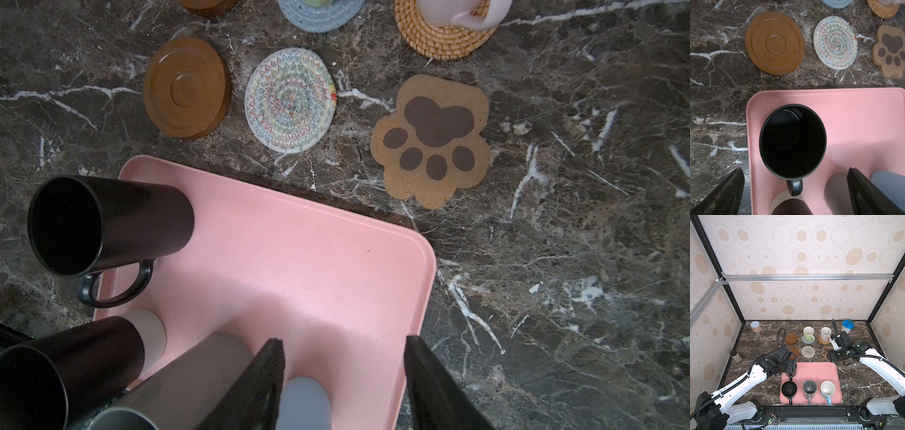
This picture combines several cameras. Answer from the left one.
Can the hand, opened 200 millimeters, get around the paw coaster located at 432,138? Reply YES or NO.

YES

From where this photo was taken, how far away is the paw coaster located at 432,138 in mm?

243 millimeters

